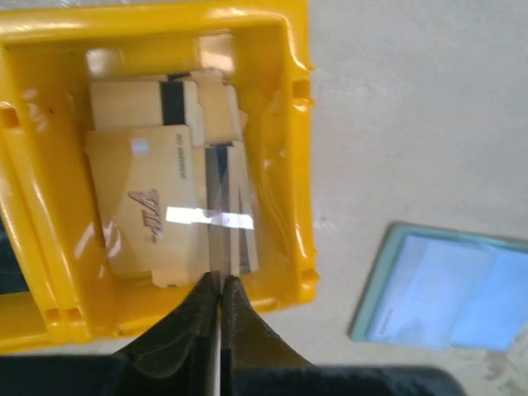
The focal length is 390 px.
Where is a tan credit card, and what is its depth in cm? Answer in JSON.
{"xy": [140, 157], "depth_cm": 20.6}
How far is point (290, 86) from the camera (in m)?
0.153
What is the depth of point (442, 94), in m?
0.247
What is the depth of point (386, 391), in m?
0.031
